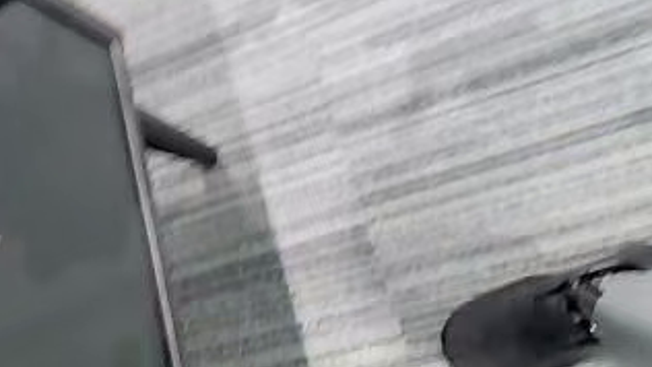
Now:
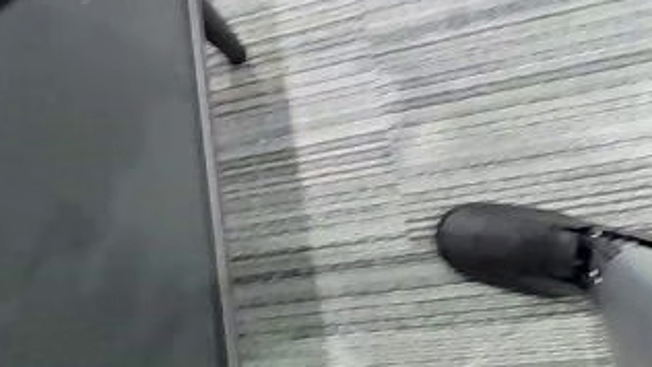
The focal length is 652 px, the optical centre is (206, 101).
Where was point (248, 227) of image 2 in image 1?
[241, 342]
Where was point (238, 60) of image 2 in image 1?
[209, 162]
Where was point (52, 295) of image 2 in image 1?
out of view
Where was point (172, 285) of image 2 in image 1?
out of view
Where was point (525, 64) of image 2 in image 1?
[496, 144]
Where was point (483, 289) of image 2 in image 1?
out of view
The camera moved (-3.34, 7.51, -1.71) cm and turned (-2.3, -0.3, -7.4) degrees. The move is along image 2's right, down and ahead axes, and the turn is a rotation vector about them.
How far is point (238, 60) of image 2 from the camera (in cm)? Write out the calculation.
In image 1: (209, 162)
Lens distortion: small
Corrected for the turn = (209, 162) rotated by (2.3, 0.3, 7.4) degrees = (206, 136)
Shift in y = 136 - 60 = 76 px
Pixels from centre = 136 - 101 = 35 px
Depth = (focal length * move down - pixels from centre * move ahead) / shift = (652 * 7.51 - 35 * (-1.71)) / 76 = (4896.52 - (-59.85)) / 76 = 4956.37 / 76 = 65.2 cm
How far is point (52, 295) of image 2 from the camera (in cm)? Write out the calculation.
In image 1: out of view, so can't triangulate
Estimated depth: about 22.0 cm
